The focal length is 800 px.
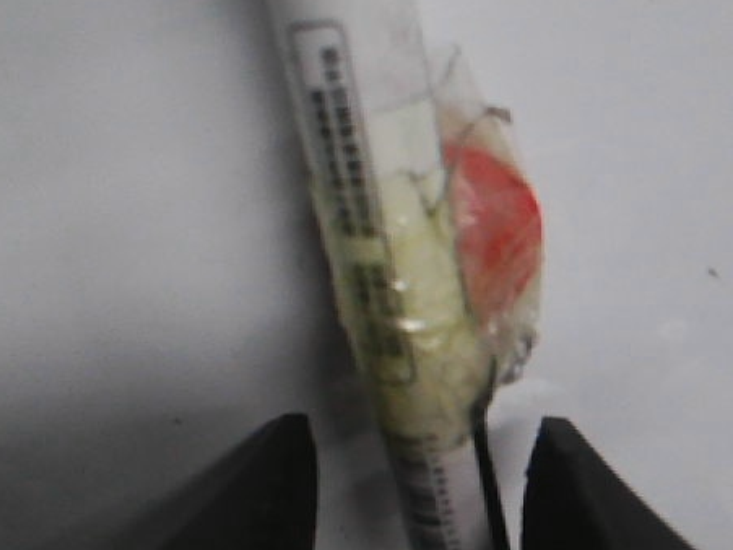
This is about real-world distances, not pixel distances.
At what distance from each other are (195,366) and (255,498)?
34 mm

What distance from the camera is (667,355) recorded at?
0.14m

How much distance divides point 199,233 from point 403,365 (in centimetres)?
3.5

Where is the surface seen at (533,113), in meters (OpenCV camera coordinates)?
(0.024, -0.023, 0.113)

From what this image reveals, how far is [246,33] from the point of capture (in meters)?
0.10

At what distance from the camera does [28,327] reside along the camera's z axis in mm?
112

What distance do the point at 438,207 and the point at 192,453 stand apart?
0.193ft

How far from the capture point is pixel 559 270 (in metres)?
0.12

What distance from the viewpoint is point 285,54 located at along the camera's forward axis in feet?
0.28

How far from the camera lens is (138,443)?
122 mm

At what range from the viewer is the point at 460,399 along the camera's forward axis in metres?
0.10

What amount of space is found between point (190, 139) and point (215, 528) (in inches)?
1.91

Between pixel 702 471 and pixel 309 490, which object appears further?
pixel 702 471

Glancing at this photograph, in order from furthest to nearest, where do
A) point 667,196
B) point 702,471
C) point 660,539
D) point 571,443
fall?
point 702,471 > point 667,196 > point 571,443 > point 660,539

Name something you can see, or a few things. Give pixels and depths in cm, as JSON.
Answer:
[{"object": "pen", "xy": [350, 83], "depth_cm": 8.5}]

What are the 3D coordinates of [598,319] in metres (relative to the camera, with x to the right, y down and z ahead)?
(0.039, 0.007, 0.131)

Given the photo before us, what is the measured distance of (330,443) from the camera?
13.0 cm
